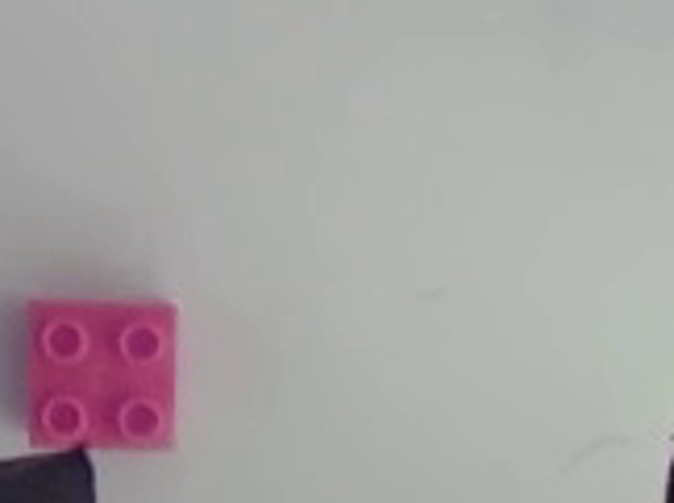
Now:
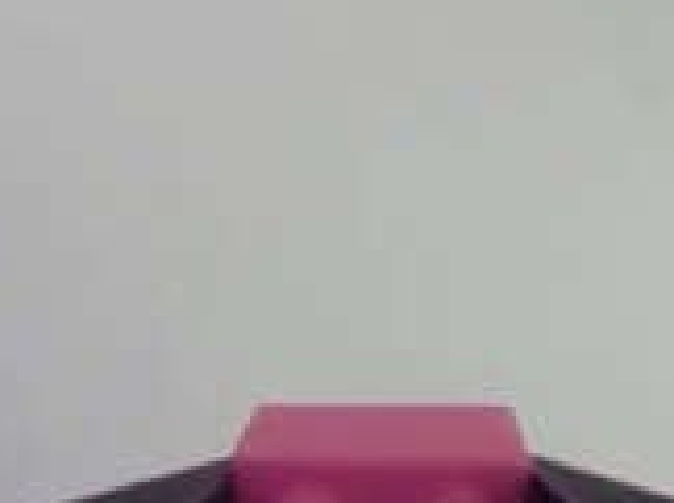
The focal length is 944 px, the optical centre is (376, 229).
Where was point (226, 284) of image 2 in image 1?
[201, 119]
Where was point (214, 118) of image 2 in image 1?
out of view
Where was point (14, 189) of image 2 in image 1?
out of view
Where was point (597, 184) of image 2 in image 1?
[576, 126]
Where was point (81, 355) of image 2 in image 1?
[24, 155]
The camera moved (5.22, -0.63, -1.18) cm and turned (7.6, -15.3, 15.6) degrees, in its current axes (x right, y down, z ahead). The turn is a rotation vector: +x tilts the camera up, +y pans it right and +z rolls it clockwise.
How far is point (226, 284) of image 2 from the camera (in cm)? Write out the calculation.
In image 1: (201, 119)
Lens distortion: small
Without the rotation = (201, 119) rotated by (-7.6, 15.3, -15.6) degrees = (447, 261)
Parallax in x = 447 - 226 = 221 px
Pixels from centre = 447 - 376 = 71 px
Depth = (focal length × move right - pixels from centre × move ahead) / parallax = (944 × 5.22 - 71 × (-1.18)) / 221 = (4927.68 - (-83.78)) / 221 = 5011.46 / 221 = 22.7 cm
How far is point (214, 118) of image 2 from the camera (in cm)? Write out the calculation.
In image 1: out of view, so can't triangulate
Estimated depth ≈ 23.7 cm
